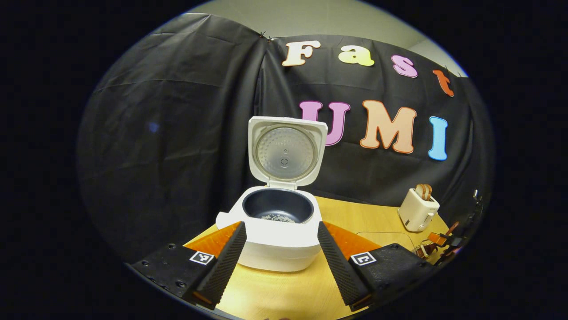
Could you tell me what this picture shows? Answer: A gripper's two fingers reach toward an open white rice cooker on a wooden table, with a toaster to the right and colourful letters on a black curtain behind.
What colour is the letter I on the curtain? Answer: The letter I is blue.
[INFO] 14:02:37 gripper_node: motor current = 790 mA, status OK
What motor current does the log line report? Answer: 790 mA
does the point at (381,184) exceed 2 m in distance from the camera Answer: No
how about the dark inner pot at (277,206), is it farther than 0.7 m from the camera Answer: No
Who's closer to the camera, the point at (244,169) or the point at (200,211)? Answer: The point at (200,211) is closest.
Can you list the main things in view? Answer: Rice cooker, toaster, table, curtain, colourful letters, gripper fingers
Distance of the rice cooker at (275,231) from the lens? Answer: I'd estimate 0.22 m.
